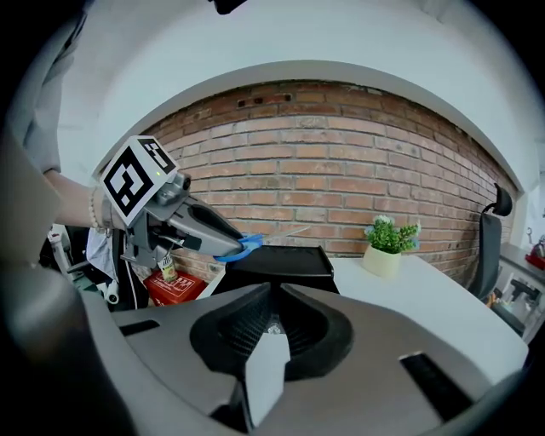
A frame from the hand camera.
Could you estimate how far the spot at (x=364, y=139) is from the camera (meters)? Roughly is fine. 0.39 m
Is the spot at (x=185, y=261) at a shallower depth than the spot at (x=277, y=193)? Write 1 for yes and 0 for no. 0
Using depth, how far is the spot at (x=175, y=227) from the spot at (x=212, y=132) (meters)? Roughly is fine. 0.57 m
Quick one: depth of the spot at (x=364, y=194) (meters)? Roughly is fine. 0.43 m
Does the spot at (x=304, y=292) or the spot at (x=212, y=132) sit farther from the camera? the spot at (x=212, y=132)
Tell me how far it is between the spot at (x=277, y=193) and the spot at (x=185, y=261). In meters, please. Roughly is fine. 0.68 m
